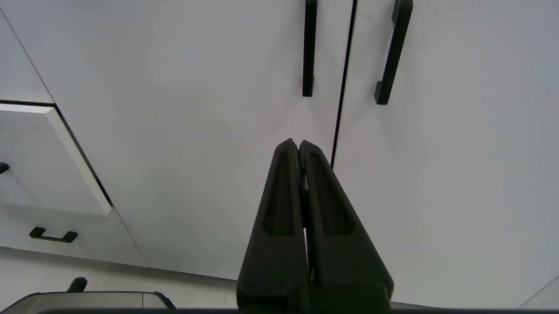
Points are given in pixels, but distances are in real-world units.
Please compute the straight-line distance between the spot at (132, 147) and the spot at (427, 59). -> 0.410 m
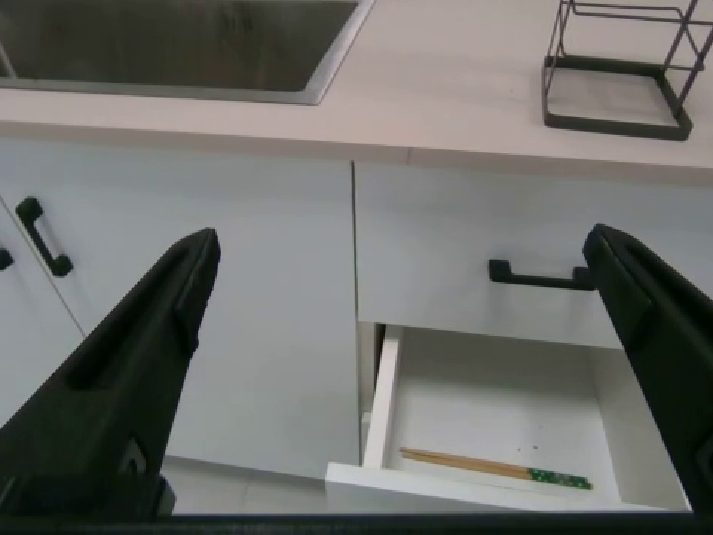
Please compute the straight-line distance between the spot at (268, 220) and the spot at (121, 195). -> 0.153 m
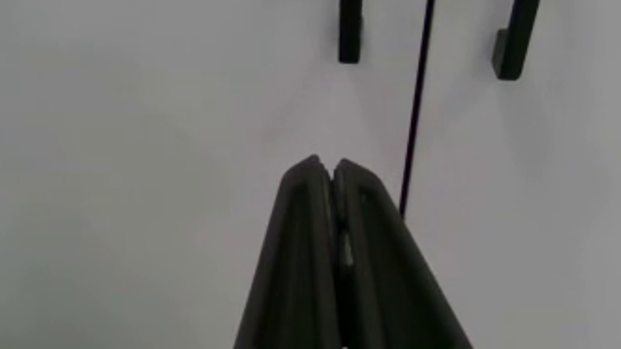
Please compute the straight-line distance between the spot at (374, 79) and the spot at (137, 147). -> 0.158 m
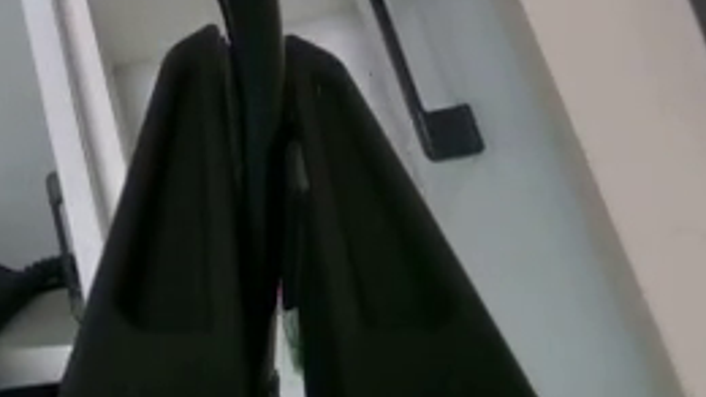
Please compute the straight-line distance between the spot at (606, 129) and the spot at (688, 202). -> 0.027 m
